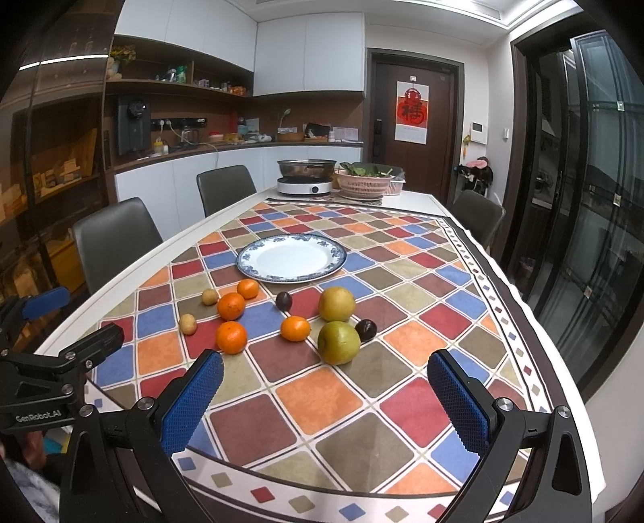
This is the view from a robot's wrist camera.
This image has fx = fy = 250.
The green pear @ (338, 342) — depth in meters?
I'd estimate 0.25 meters.

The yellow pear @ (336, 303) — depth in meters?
I'd estimate 0.32 meters.

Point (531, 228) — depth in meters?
I'd estimate 1.51 meters.

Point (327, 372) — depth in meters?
I'd estimate 0.26 meters.

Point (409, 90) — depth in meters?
I'd estimate 1.89 meters.

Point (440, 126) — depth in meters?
I'd estimate 2.01 meters.

